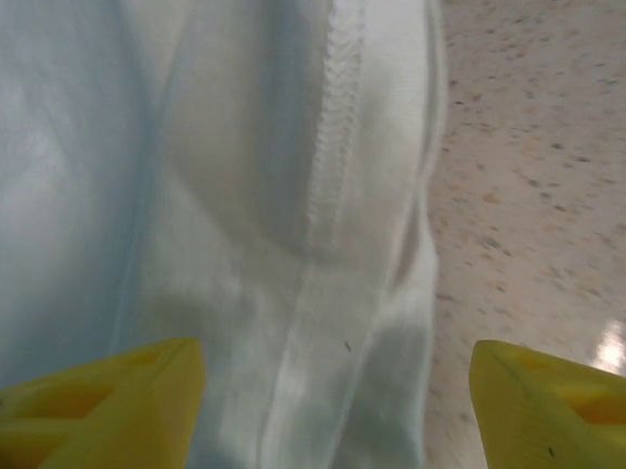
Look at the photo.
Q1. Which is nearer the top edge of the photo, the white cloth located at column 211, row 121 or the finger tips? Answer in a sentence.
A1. The white cloth located at column 211, row 121 is closer to the top edge than the finger tips.

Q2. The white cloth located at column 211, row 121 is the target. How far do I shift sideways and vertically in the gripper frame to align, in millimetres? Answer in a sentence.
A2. Move the gripper 50 millimetres to the left and 26 millimetres up.

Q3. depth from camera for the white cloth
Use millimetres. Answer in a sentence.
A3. Judging by eye, the white cloth is 168 millimetres from the camera.

